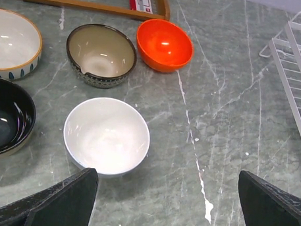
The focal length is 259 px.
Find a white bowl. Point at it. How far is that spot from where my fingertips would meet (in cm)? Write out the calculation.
Where the fingertips would meet: at (171, 175), depth: about 14.9 cm
White bowl: at (106, 135), depth: about 40.6 cm
Ahead = object depth - fingertip depth = 40.6 - 14.9 = 25.7 cm
Right of the fingertips: about -10.0 cm
Down from the fingertips: about -3.2 cm
Distance = sqrt(ahead^2 + right^2 + down^2) = sqrt(25.7^2 + (-10.0)^2 + (-3.2)^2) = 27.8 cm
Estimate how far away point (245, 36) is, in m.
0.674
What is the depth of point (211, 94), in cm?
54.6
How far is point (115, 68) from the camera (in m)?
0.465
